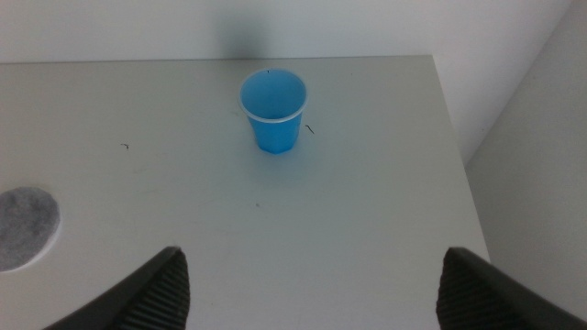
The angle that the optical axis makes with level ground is 58°.
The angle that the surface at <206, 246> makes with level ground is 0°.
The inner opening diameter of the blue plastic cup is 6.5 cm.
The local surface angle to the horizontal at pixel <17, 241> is 1°.
